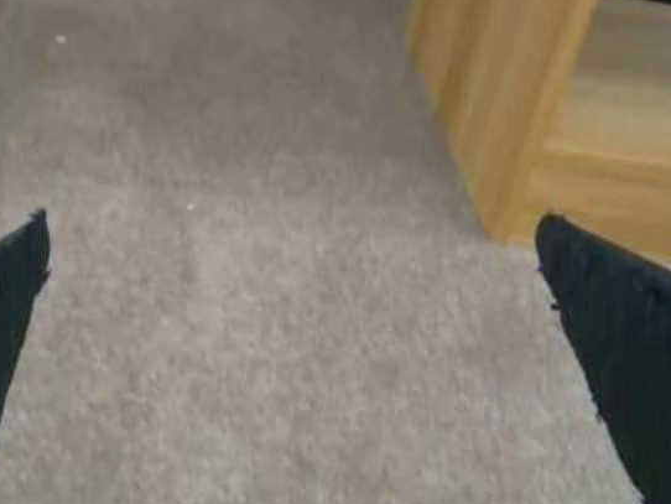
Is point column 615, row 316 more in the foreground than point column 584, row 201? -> yes
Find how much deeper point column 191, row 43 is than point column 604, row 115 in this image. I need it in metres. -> Point column 191, row 43 is 0.111 m farther back.
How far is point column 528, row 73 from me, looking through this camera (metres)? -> It's roughly 0.586 m from the lens.
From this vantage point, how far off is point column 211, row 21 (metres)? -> 0.829 m.
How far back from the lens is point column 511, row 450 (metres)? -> I'd say 0.477 m.
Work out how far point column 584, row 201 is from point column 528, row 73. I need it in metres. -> It's about 0.118 m.
